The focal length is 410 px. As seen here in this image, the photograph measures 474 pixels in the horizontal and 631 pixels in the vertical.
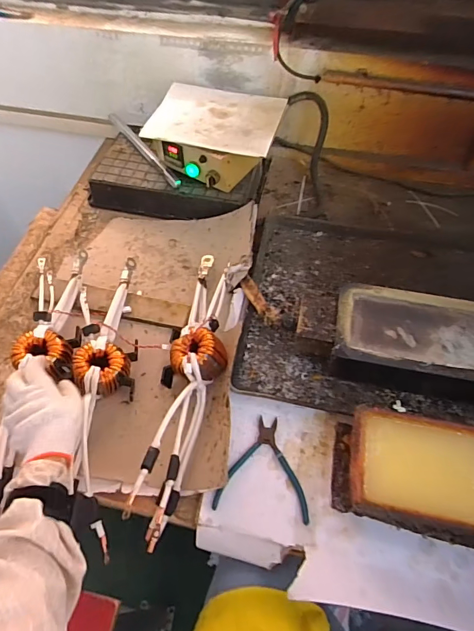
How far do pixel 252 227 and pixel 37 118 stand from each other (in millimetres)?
778

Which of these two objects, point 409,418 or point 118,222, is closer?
point 409,418

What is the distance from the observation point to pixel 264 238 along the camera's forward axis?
81.8 centimetres

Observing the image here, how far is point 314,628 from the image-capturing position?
0.521 meters

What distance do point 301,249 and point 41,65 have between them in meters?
0.787

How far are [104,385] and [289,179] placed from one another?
24.89 inches

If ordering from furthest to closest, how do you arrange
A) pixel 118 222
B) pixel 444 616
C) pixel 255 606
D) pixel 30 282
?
pixel 118 222
pixel 30 282
pixel 255 606
pixel 444 616

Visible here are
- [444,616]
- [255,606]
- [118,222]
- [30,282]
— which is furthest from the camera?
[118,222]

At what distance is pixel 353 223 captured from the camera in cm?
87.2

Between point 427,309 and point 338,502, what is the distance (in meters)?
0.320

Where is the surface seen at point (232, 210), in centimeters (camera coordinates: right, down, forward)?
(-0.9, -21.8, 83.8)

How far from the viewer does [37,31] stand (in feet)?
3.002

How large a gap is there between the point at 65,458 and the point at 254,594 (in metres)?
0.314

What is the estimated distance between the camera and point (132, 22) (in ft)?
2.872

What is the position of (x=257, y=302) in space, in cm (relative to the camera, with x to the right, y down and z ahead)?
(3.5, -2.2, 69.1)

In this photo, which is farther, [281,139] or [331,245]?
[281,139]

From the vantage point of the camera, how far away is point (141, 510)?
573mm

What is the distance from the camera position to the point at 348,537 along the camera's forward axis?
0.530 m

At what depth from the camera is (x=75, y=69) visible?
968 millimetres

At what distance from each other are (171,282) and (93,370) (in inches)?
9.76

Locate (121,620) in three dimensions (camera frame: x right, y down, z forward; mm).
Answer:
(-264, 696, 924)

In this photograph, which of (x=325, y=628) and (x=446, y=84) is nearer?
(x=325, y=628)

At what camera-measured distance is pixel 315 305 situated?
64.7 cm
